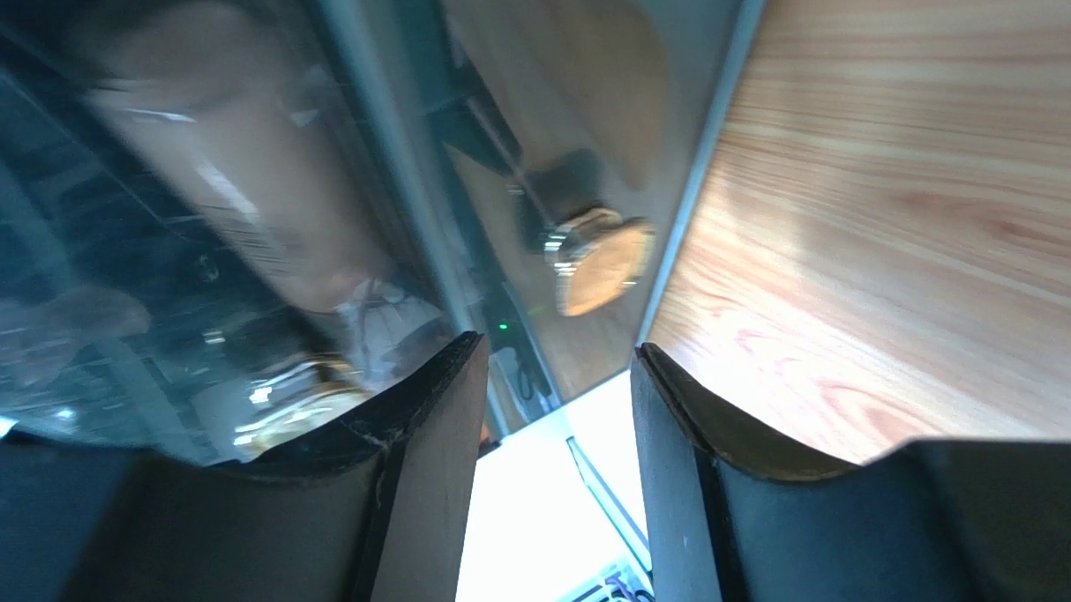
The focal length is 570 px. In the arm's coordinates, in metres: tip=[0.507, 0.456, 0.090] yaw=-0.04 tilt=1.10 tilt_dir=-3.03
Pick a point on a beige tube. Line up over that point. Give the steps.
Beige tube: pixel (252, 192)
Going straight down, the gripper lands at: (757, 253)
Offset right in the picture ~ -0.024 m
Offset up in the picture ~ 0.062 m
Picture right, in the arm's axes = (cos(yaw), sin(yaw)) = (cos(-0.04), sin(-0.04)) = (0.999, -0.040)
Picture up, in the arm's axes = (-sin(yaw), cos(yaw)) = (0.040, 0.999)
Move = offset right * picture right + offset up * picture up = -0.024 * (0.999, -0.040) + 0.062 * (0.040, 0.999) = (-0.021, 0.063) m
Target = tip + move = (0.507, 0.456) + (-0.021, 0.063) = (0.486, 0.519) m
Length of the move = sqrt((-0.021)**2 + 0.063**2) = 0.066 m
Lined up to begin with (within 0.02 m)? 0.066 >= 0.02, so no
